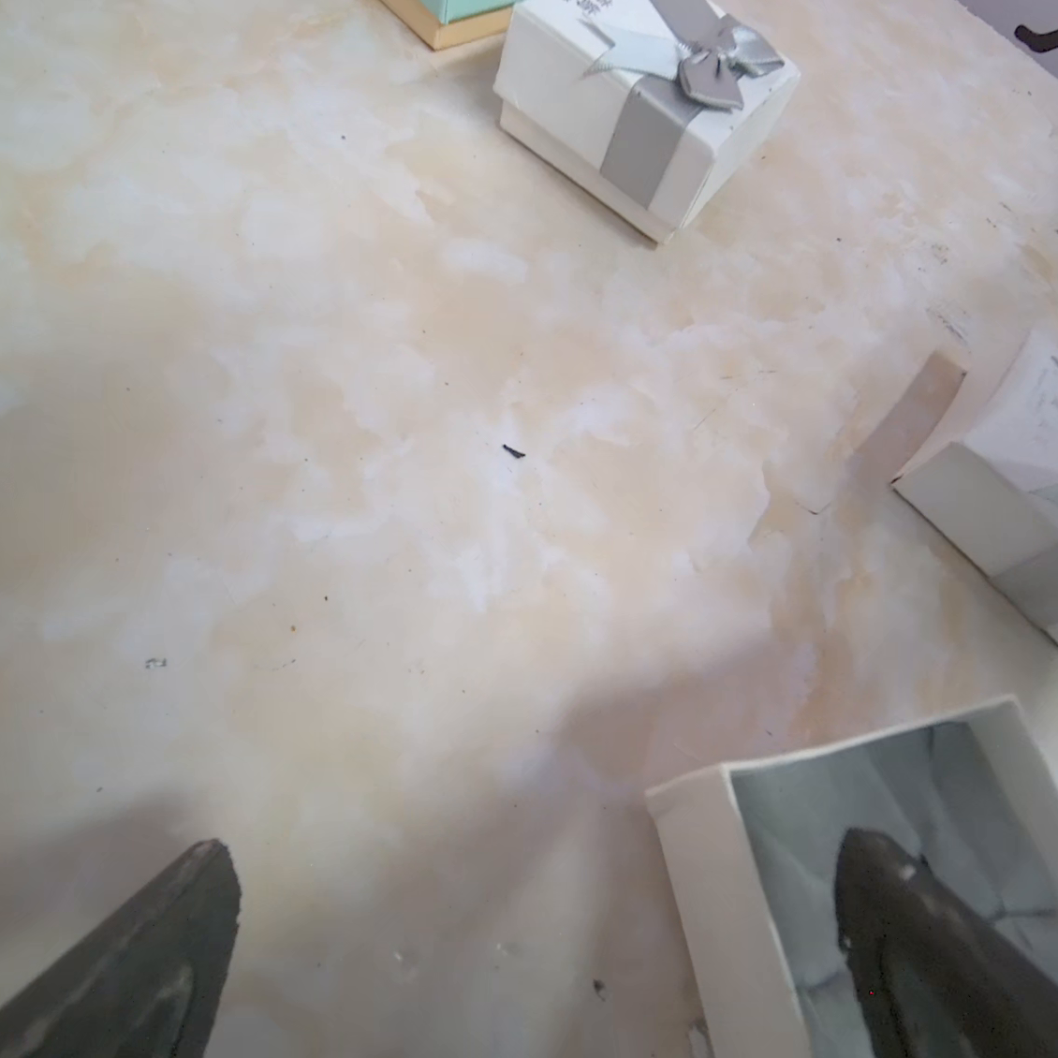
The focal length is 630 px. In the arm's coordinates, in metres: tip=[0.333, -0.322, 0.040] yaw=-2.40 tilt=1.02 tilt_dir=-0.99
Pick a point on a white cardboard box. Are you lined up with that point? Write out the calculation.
White cardboard box: at (564, 102)
Going straight down, the gripper lands at: (495, 882)
Offset right in the picture ≈ 0.010 m
Offset up in the picture ≈ 0.198 m
Picture right, in the arm's axes = (cos(yaw), sin(yaw)) = (cos(-2.40), sin(-2.40)) = (-0.737, -0.675)
Picture up, in the arm's axes = (-sin(yaw), cos(yaw)) = (0.675, -0.737)
Move = offset right × picture right + offset up × picture up = 0.010 × (-0.737, -0.675) + 0.198 × (0.675, -0.737) = (0.126, -0.153) m
Goal = tip + move = (0.333, -0.322) + (0.126, -0.153) = (0.459, -0.475) m
Distance to move = √(0.126² + (-0.153)²) = 0.198 m
Lined up (within 0.02 m)? 0.198 ≥ 0.02, so no
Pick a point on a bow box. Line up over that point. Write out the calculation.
Bow box: at (1057, 484)
Going straight down, the gripper lands at: (495, 882)
Offset right in the picture ≈ 0.149 m
Offset up in the picture ≈ 0.090 m
Picture right, in the arm's axes = (cos(yaw), sin(yaw)) = (cos(-2.40), sin(-2.40)) = (-0.737, -0.675)
Picture up, in the arm's axes = (-sin(yaw), cos(yaw)) = (0.675, -0.737)
Move = offset right × picture right + offset up × picture up = 0.149 × (-0.737, -0.675) + 0.090 × (0.675, -0.737) = (-0.049, -0.167) m
Goal = tip + move = (0.333, -0.322) + (-0.049, -0.167) = (0.284, -0.489) m
Distance to move = √((-0.049)² + (-0.167)²) = 0.174 m
Lined up before moving (within 0.02 m)? 0.174 ≥ 0.02, so no
